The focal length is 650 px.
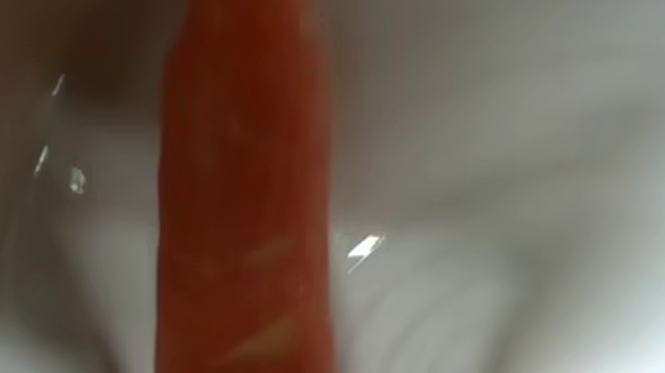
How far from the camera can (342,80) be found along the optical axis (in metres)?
0.075

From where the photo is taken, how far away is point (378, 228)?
0.085 metres

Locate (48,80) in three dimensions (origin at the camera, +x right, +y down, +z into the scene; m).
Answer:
(-0.032, -0.012, 0.072)

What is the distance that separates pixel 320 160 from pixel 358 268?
19mm

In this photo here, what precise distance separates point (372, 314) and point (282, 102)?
0.036m

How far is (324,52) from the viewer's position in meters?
0.073

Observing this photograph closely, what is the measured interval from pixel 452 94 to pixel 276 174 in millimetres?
23

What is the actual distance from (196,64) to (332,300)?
38 mm

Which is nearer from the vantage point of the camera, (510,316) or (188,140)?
(188,140)

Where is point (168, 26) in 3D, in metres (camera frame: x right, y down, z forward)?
(-0.018, -0.017, 0.070)

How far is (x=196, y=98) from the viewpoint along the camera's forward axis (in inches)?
2.71

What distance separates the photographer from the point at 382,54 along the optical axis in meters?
0.074

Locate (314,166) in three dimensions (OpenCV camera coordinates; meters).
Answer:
(-0.002, -0.002, 0.074)

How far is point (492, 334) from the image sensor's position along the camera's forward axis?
95mm

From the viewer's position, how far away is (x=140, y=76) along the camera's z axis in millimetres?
73

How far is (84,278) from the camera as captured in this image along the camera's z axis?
0.269ft

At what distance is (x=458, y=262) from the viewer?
89 millimetres
